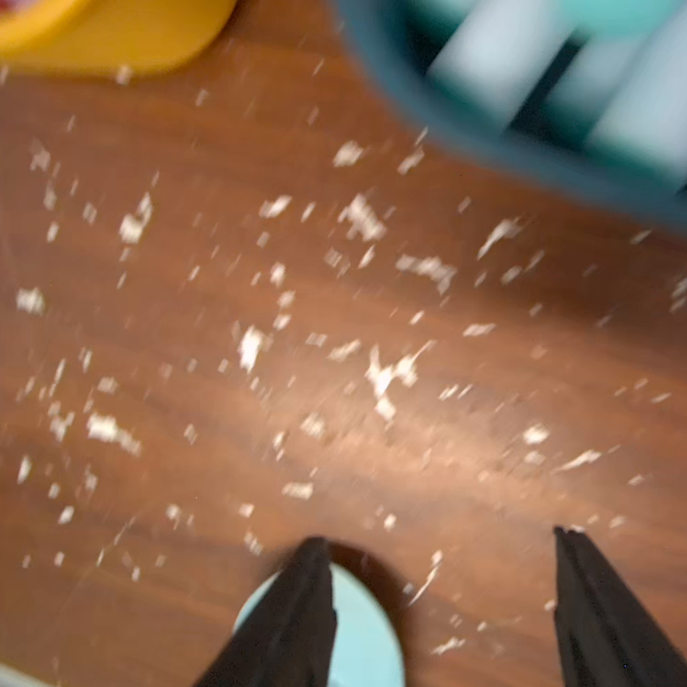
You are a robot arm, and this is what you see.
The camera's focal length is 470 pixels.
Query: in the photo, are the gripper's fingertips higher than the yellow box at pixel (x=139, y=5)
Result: no
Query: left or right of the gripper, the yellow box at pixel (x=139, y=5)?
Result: left
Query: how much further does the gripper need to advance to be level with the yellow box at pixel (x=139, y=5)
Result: 4.2 in
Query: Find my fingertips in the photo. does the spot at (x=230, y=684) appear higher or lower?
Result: lower
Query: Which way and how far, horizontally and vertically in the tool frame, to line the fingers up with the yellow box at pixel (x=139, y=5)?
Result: 3.6 in left; 3.9 in up
